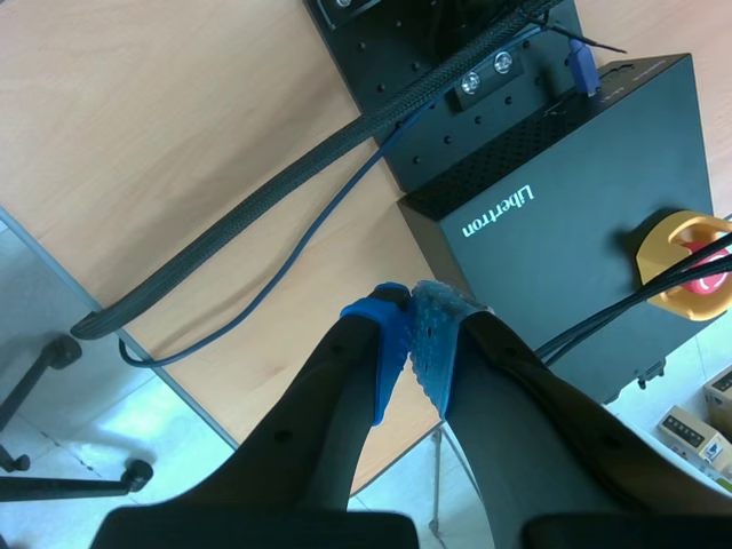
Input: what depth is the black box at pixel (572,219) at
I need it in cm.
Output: 33
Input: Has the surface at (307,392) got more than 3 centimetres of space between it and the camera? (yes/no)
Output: yes
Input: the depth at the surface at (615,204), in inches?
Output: 13
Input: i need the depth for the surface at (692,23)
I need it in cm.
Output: 40
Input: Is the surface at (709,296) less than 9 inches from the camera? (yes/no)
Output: no
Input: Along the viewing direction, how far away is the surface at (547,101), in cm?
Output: 37
